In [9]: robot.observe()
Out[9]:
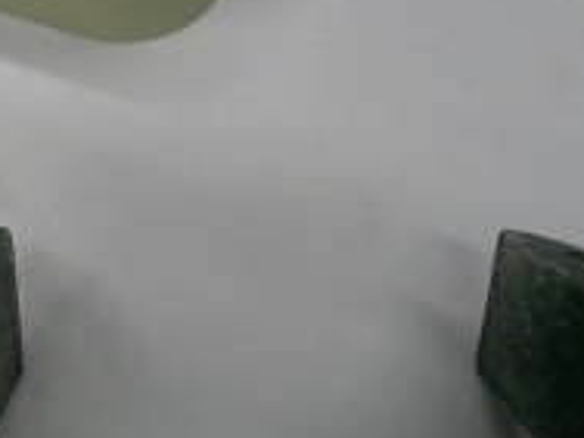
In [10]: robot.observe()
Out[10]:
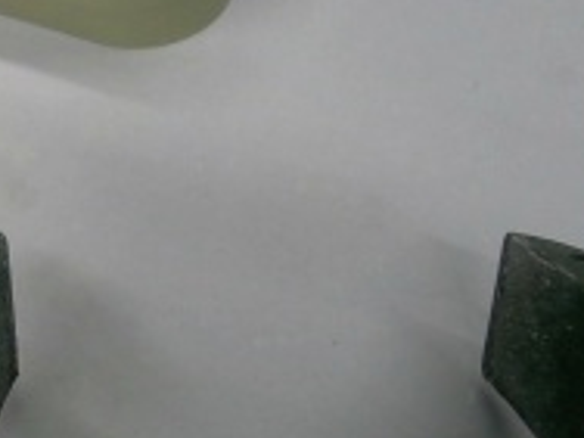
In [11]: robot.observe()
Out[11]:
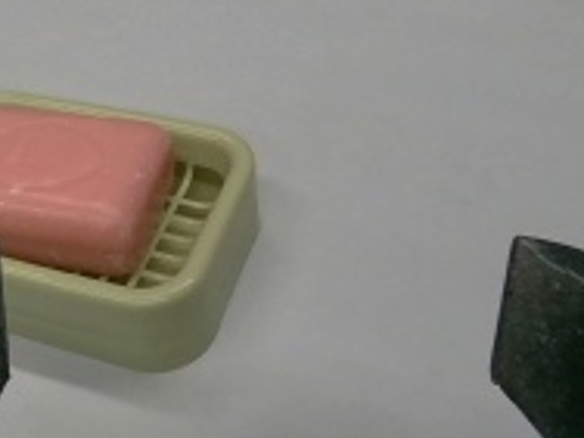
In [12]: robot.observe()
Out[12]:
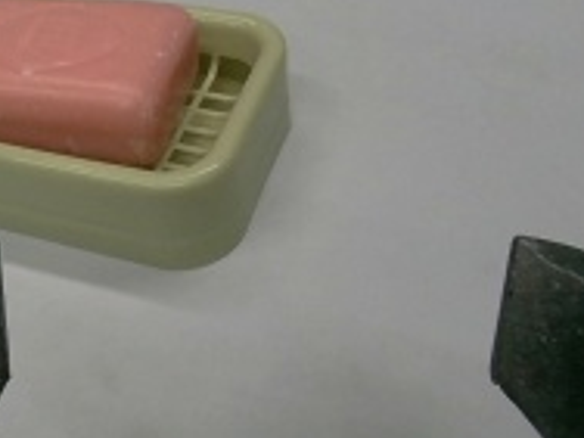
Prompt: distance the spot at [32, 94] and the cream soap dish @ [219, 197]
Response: 6.1 cm

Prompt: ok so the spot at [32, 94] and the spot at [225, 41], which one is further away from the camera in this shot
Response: the spot at [225, 41]

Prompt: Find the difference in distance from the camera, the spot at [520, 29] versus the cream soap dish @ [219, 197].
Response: 9.2 cm

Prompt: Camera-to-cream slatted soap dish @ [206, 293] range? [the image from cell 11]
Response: 20.3 cm

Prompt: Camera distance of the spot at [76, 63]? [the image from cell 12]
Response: 18.9 cm

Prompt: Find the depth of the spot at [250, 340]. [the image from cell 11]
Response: 22.0 cm

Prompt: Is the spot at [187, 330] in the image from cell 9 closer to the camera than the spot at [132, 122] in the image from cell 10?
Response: yep

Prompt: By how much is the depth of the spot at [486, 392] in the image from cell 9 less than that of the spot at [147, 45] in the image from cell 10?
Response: 3.0 cm

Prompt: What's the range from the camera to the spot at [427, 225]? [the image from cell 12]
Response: 21.0 cm

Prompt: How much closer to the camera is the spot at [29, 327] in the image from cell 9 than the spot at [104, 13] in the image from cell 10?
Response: 3.0 cm

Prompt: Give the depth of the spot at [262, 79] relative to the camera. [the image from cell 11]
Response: 32.1 cm

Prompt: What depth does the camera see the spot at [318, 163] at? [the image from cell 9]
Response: 12.4 cm

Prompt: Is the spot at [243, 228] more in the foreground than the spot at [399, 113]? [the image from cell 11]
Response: yep

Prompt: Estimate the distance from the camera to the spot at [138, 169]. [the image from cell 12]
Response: 19.5 cm

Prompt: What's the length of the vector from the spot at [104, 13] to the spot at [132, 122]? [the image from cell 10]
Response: 2.3 cm

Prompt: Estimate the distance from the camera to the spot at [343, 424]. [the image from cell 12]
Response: 16.7 cm

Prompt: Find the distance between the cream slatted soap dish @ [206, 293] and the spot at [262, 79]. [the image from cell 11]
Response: 14.8 cm

